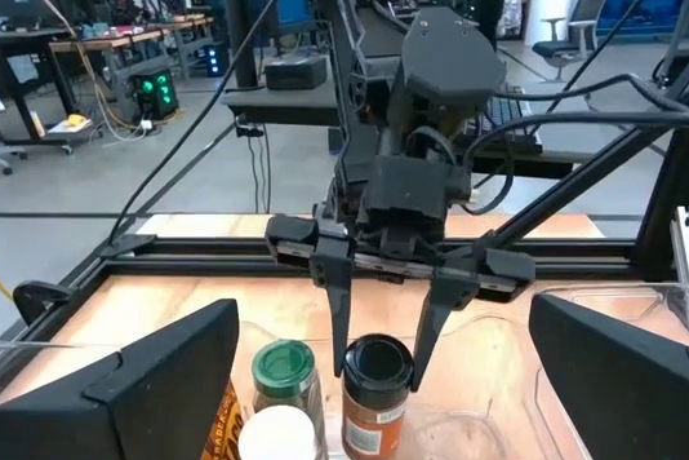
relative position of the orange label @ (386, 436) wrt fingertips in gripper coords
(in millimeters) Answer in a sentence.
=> In the end effector's own frame, reaching the orange label @ (386, 436) takes a move of 19 mm right, 166 mm down and 122 mm forward.
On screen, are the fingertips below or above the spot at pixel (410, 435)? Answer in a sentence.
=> The fingertips appear above the spot at pixel (410, 435) in the picture.
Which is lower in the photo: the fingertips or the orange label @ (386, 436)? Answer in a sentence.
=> In the photo, the orange label @ (386, 436) appears lower than the fingertips.
